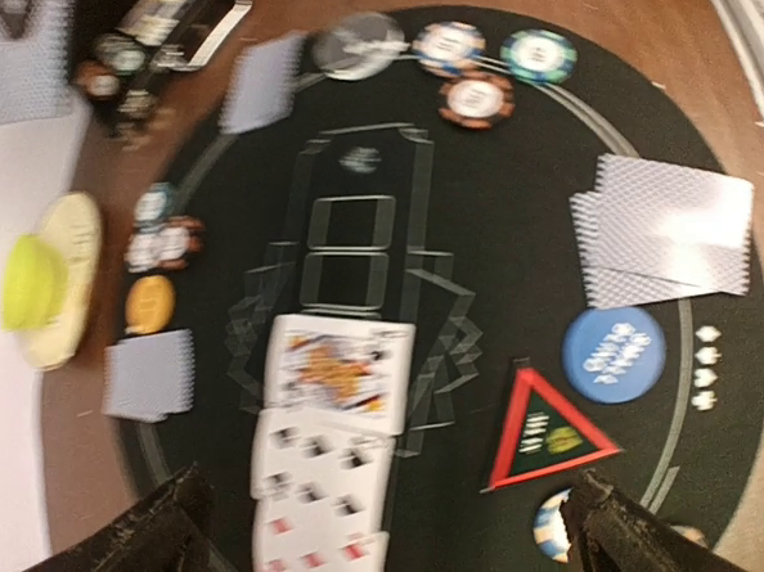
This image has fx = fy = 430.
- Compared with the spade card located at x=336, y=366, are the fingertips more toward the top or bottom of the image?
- The fingertips are nearer the bottom of the image than the spade card located at x=336, y=366.
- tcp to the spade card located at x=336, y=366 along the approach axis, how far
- It's 0.137 m.
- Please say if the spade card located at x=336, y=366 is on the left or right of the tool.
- I'd say left.
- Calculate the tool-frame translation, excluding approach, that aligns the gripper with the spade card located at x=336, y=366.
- Shift 0.030 m to the left and 0.061 m down.
